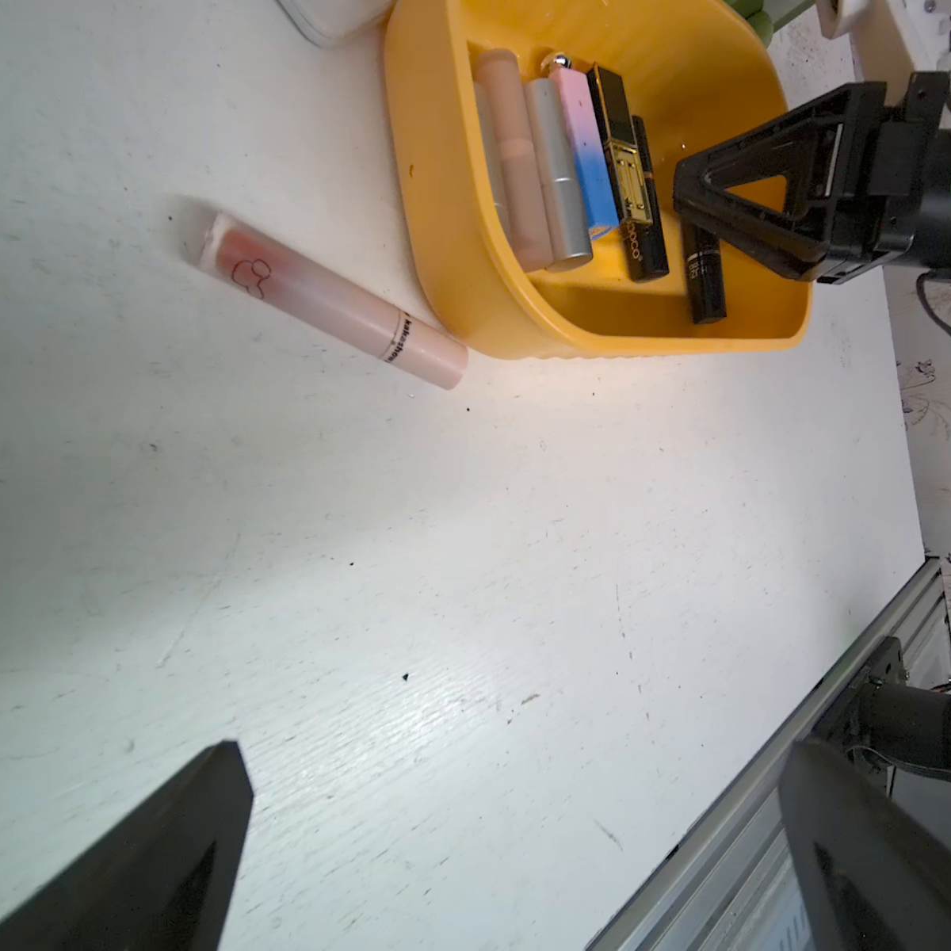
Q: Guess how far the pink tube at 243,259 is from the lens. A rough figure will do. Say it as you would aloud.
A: six inches
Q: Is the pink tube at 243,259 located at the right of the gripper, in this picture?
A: nope
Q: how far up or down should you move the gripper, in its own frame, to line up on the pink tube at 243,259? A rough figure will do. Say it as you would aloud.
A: up by three inches
